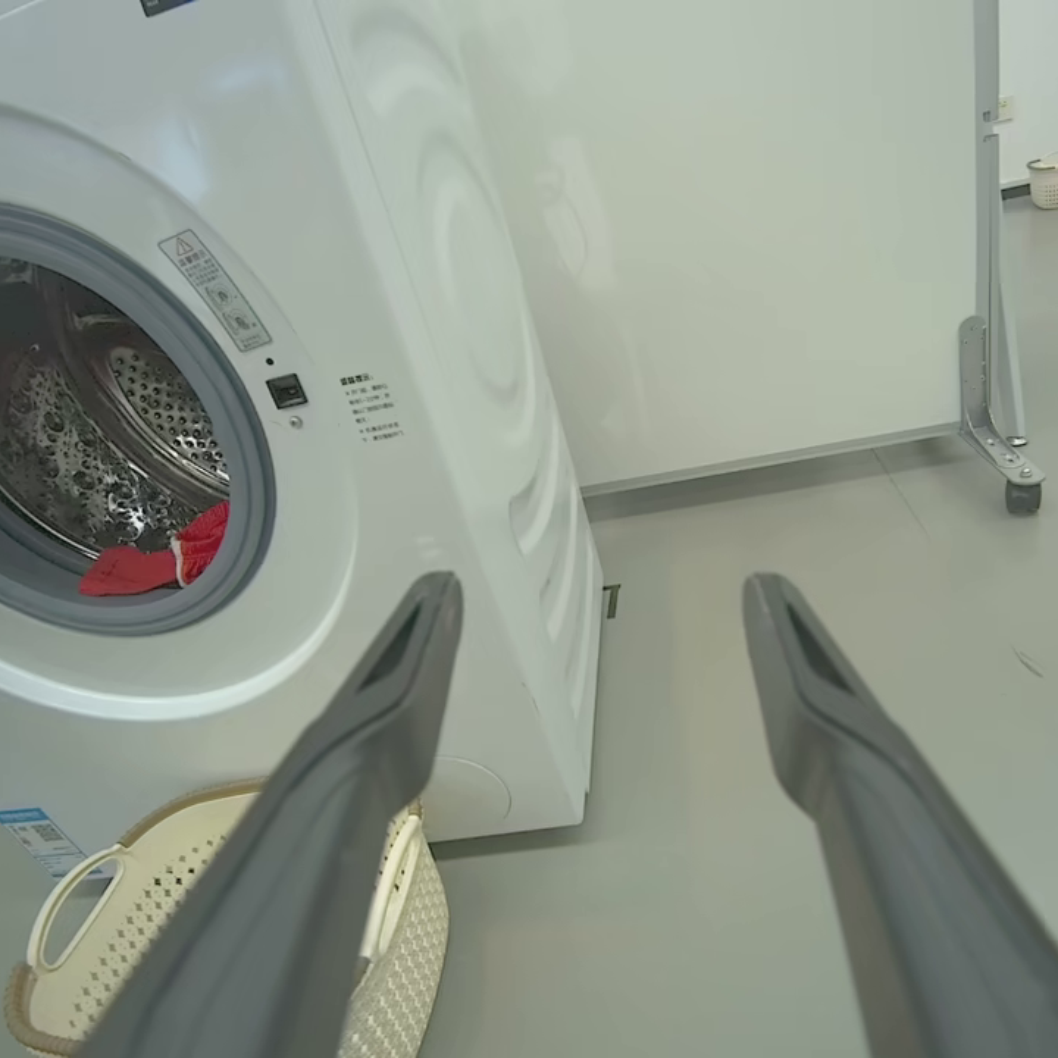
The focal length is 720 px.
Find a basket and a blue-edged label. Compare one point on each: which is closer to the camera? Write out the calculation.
Basket: pixel (62, 989), depth: about 52.1 cm
Blue-edged label: pixel (28, 825), depth: about 71.1 cm
Depths: 52.1 < 71.1
Answer: basket
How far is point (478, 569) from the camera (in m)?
0.52
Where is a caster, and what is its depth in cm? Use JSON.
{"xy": [1021, 494], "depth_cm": 95.7}
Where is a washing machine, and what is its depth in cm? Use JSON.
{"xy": [231, 252], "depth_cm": 43.6}
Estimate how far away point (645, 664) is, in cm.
90.5
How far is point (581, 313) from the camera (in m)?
1.03
